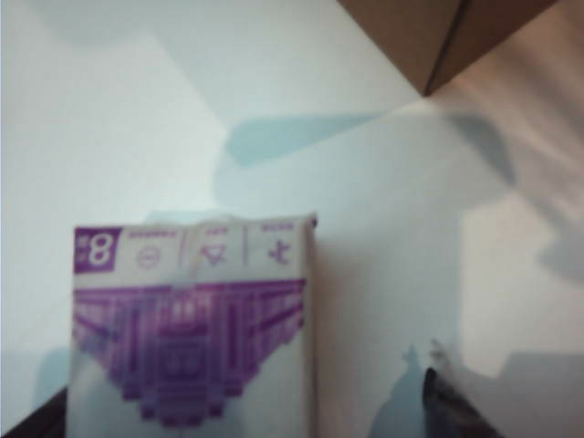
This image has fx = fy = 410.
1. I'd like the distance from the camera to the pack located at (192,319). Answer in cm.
8.0 cm
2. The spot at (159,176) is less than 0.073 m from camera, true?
no
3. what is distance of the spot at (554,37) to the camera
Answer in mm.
123 mm
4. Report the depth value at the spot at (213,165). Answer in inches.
4.9 in
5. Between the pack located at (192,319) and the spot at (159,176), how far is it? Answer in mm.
61 mm
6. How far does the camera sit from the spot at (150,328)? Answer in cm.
8.0 cm
